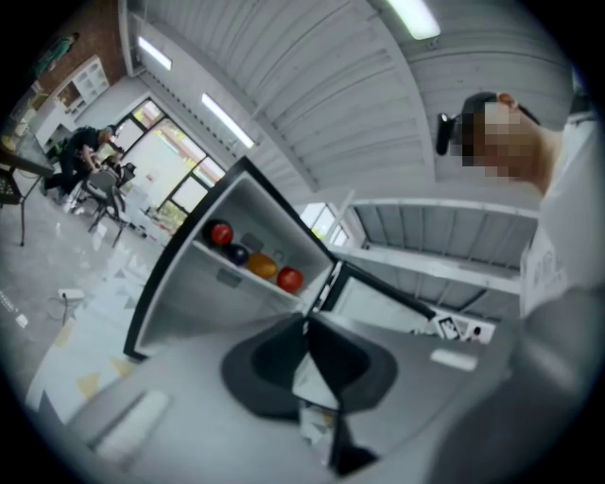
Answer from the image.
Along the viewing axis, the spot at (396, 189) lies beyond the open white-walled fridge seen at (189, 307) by forty-seven inches.
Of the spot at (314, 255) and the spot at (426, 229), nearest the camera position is the spot at (314, 255).
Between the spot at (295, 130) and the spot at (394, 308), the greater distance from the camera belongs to the spot at (295, 130).
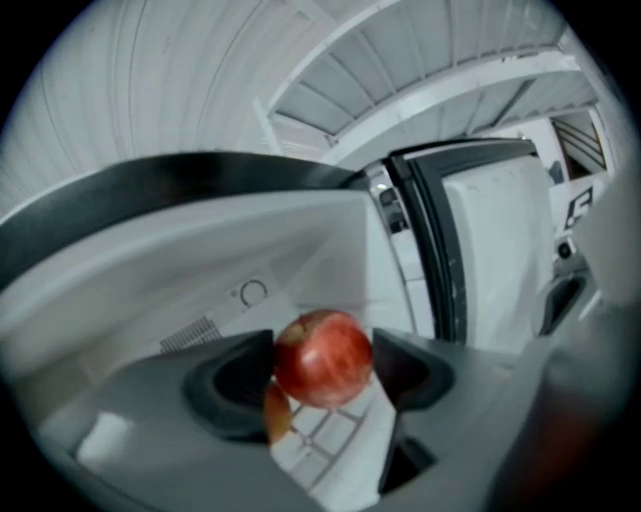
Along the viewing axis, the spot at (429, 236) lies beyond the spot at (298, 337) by one inch.
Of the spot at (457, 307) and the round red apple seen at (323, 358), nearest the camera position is the round red apple seen at (323, 358).
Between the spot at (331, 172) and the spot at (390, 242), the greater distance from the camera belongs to the spot at (390, 242).
